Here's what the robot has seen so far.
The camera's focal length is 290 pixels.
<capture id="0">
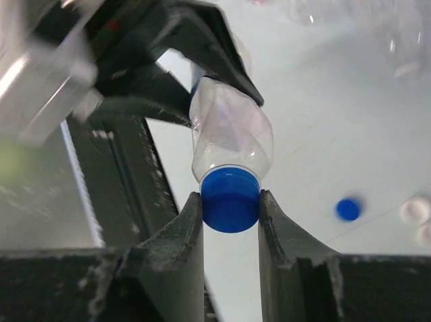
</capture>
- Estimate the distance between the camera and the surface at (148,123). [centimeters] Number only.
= 45.6
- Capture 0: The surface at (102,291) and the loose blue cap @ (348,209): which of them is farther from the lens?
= loose blue cap @ (348,209)
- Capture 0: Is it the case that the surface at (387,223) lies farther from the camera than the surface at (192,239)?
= Yes.
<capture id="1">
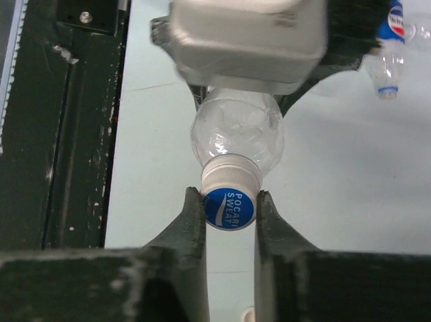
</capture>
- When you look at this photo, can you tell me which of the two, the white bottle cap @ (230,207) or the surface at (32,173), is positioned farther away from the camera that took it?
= surface at (32,173)
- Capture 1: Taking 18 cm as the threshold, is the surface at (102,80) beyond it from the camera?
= Yes.
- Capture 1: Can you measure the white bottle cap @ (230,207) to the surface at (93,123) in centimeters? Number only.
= 30.7
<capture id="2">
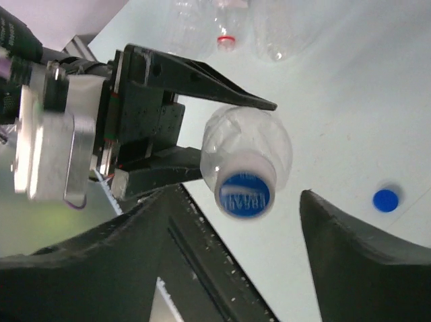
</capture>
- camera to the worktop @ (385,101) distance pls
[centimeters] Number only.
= 39.0
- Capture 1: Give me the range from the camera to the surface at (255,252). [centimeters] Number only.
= 7.3
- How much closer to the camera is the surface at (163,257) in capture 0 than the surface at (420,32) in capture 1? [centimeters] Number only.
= 46.6
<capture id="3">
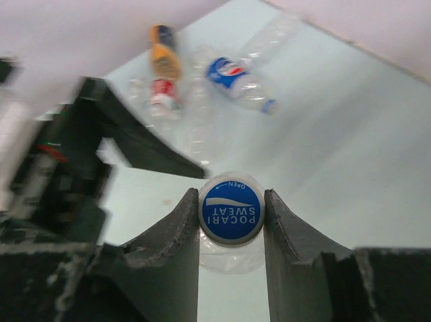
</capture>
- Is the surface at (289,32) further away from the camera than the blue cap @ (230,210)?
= Yes.
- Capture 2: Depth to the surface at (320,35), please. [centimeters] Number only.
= 44.9
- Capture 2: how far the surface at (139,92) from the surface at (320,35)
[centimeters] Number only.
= 37.2
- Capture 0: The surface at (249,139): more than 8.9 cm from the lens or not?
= Yes.
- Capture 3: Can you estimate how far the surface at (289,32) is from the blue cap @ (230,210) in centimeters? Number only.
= 68.4
